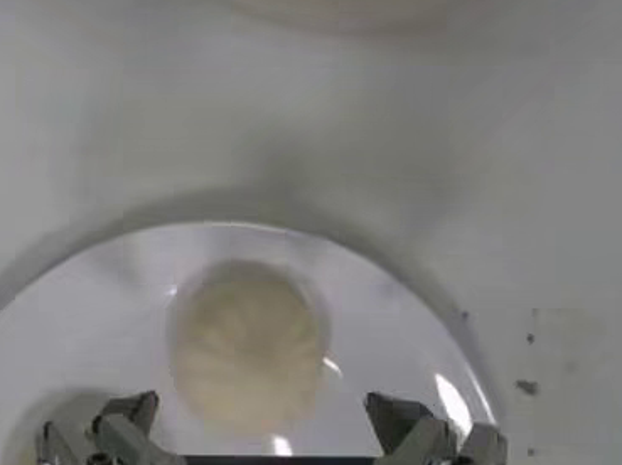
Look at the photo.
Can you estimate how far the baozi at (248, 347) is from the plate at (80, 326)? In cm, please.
9.2cm

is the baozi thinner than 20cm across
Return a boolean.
True

